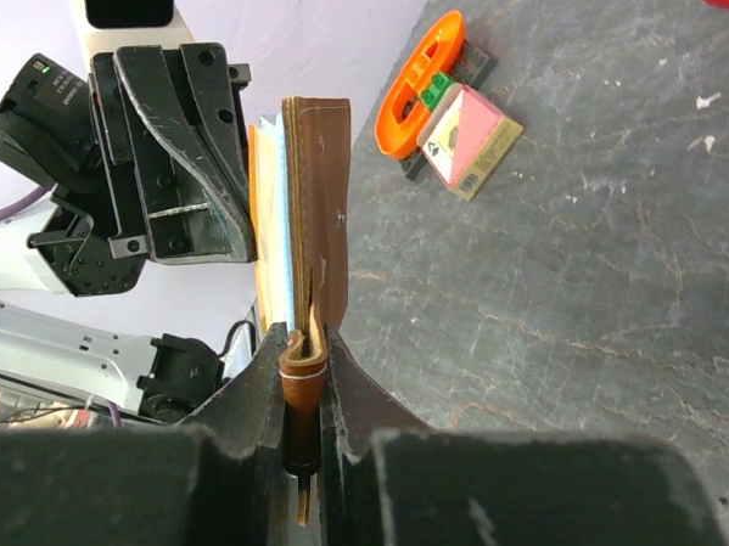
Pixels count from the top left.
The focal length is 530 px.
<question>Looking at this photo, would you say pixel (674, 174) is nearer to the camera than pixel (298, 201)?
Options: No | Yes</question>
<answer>No</answer>
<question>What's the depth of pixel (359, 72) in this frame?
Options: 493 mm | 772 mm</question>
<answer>772 mm</answer>
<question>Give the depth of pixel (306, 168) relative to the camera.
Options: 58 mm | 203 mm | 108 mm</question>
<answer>108 mm</answer>
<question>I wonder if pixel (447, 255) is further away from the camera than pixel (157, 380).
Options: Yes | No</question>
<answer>No</answer>
